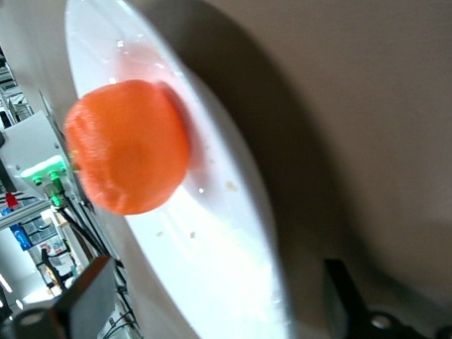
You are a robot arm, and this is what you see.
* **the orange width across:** 64 millimeters
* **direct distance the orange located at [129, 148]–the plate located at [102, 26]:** 64 millimeters
